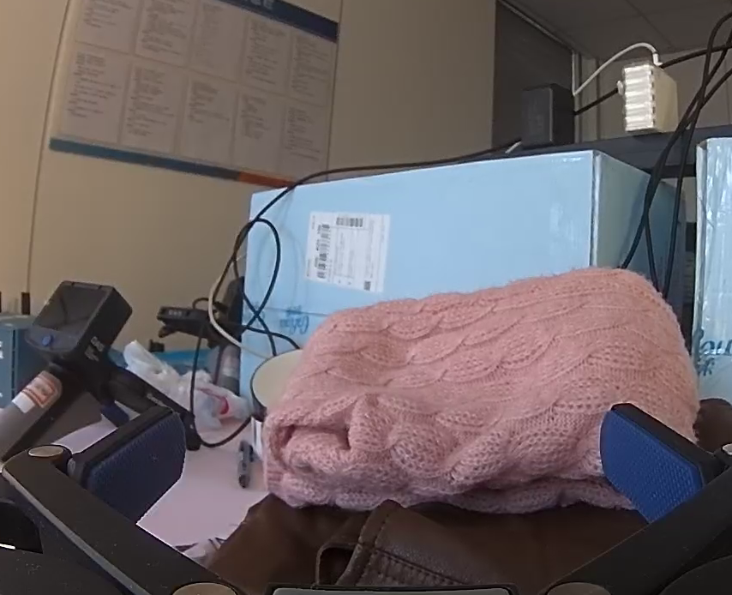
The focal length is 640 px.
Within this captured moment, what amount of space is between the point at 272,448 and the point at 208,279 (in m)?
2.019

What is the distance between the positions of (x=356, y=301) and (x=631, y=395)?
0.402m

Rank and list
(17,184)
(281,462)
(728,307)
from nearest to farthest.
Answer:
1. (281,462)
2. (728,307)
3. (17,184)

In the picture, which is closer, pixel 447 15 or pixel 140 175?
pixel 140 175

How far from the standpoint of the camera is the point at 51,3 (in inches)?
68.51

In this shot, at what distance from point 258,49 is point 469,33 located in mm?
1364

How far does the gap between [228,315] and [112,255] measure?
54.61 inches

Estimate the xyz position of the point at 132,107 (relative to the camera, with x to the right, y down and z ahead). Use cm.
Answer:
(-79.2, -62.6, 198.9)

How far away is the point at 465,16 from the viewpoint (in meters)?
3.141

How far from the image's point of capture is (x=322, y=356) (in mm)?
318

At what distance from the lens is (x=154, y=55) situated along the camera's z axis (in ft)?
6.626

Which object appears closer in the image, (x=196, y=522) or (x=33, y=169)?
(x=196, y=522)

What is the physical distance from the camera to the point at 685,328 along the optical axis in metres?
0.386

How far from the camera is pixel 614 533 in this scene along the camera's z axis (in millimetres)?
226

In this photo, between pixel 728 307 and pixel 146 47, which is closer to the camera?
pixel 728 307

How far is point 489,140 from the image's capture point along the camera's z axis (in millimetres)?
3330

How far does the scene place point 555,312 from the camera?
0.288m

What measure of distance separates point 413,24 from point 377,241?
2599 millimetres

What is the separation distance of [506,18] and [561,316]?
11.782 ft

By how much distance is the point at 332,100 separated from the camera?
8.448 ft

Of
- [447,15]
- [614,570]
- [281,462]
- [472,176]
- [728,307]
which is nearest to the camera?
[614,570]

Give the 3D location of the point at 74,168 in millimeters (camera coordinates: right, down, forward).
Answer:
(-939, -399, 1874)

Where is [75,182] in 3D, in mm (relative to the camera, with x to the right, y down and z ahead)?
(-933, -356, 1882)
